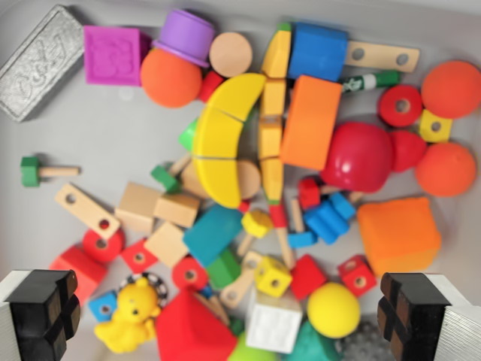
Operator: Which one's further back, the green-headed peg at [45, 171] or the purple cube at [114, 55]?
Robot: The green-headed peg
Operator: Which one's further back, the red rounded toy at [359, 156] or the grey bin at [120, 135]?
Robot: The grey bin
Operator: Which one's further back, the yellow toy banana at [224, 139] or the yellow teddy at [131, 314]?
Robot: The yellow teddy
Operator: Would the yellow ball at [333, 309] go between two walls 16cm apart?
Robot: Yes
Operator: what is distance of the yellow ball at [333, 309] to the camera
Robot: 44.7cm
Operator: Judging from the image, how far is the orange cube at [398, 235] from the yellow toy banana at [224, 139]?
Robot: 23.3cm
